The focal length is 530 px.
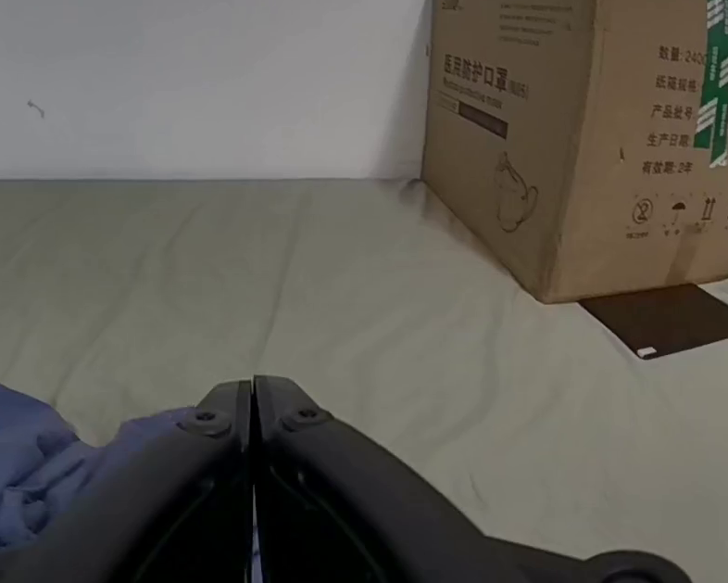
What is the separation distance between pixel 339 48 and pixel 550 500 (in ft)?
3.240

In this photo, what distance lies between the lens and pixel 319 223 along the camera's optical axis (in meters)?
0.969

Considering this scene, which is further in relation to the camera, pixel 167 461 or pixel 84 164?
pixel 84 164

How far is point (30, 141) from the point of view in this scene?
1.015 meters

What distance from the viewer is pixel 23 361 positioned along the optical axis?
52.0 centimetres

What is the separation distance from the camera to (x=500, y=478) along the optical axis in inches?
19.11

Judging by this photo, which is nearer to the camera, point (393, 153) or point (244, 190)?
point (244, 190)

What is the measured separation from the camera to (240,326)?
0.657 metres

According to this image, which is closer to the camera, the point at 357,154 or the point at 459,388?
the point at 459,388

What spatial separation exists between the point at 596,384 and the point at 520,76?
484 mm

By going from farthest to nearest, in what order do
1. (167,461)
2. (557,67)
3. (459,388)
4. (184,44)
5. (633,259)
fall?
(184,44)
(633,259)
(557,67)
(459,388)
(167,461)

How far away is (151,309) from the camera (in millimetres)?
658

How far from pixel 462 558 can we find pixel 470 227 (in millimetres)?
992

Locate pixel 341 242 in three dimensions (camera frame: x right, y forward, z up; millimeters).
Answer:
(-38, 904, 84)

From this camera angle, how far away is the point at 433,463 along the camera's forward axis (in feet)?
1.630

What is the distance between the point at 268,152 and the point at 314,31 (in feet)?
0.976

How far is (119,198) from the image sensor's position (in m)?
0.986

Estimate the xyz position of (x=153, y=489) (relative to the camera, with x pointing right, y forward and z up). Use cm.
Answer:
(-2.9, 7.2, -3.1)

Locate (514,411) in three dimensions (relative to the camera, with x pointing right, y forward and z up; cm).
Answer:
(16.5, 56.9, -13.6)

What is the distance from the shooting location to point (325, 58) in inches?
42.93

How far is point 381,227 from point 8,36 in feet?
3.037

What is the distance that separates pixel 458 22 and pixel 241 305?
72.5cm

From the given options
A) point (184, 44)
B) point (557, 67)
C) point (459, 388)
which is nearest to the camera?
point (459, 388)
